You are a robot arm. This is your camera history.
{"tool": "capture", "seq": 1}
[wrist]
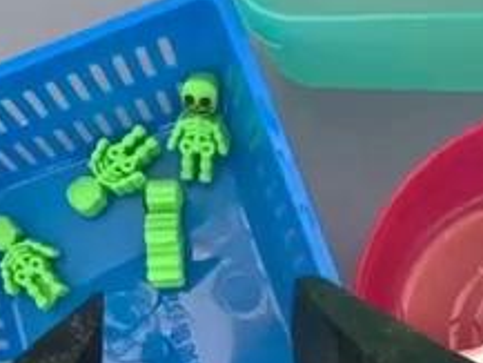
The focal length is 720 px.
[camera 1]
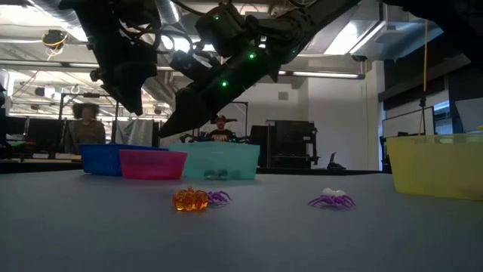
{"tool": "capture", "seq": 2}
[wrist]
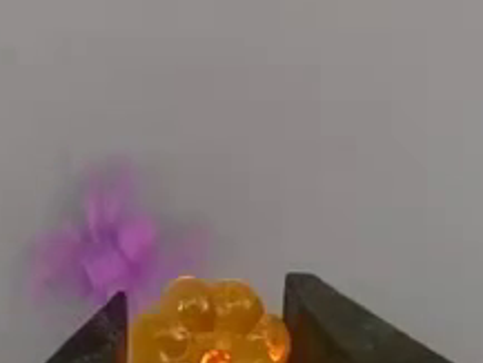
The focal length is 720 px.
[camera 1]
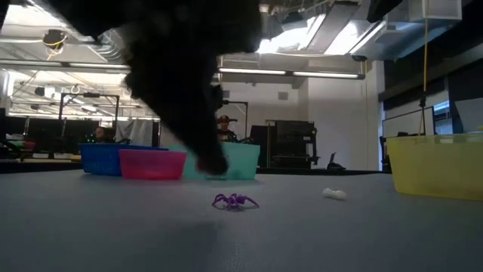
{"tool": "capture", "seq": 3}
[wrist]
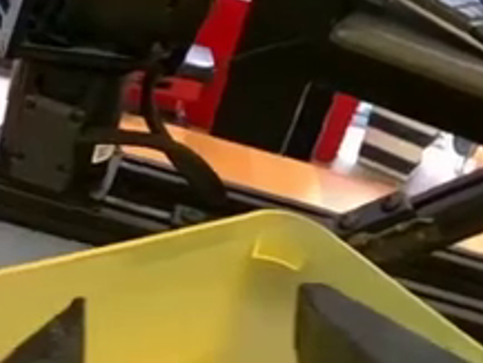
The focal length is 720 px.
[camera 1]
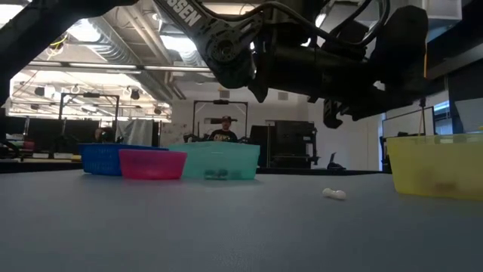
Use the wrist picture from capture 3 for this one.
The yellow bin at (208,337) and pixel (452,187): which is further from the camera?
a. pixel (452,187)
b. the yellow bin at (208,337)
a
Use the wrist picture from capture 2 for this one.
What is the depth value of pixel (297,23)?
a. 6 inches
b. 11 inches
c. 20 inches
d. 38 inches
a
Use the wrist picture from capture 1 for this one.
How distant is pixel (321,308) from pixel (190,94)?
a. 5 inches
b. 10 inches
a
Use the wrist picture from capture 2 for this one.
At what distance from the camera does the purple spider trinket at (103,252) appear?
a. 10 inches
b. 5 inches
b
